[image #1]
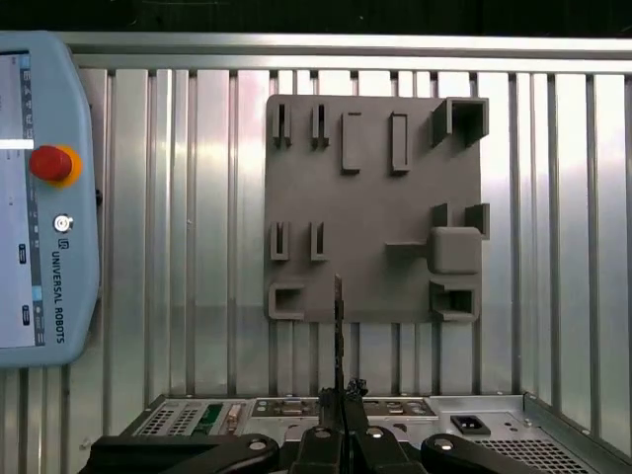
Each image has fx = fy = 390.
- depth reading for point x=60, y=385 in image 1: 14.6 inches.
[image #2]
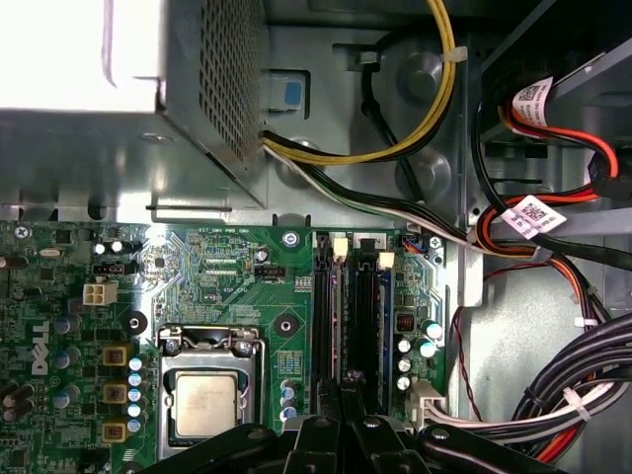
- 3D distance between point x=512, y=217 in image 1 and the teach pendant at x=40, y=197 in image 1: 17.2 inches.
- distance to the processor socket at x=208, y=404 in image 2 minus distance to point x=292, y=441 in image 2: 3.6 inches.
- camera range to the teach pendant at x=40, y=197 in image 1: 13.2 inches.
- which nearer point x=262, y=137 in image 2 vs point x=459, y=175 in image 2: Point x=262, y=137 in image 2.
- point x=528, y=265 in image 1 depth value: 15.1 inches.
